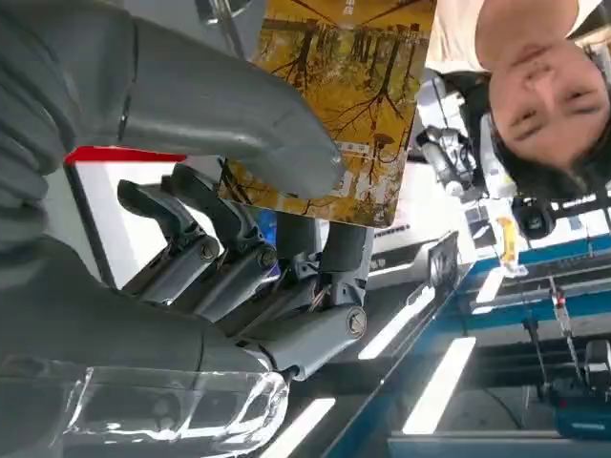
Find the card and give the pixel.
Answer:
(335, 106)

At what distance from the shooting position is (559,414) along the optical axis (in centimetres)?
170.4

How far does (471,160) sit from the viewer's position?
193.2cm

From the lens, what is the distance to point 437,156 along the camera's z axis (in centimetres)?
197.4

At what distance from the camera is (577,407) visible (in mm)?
1670
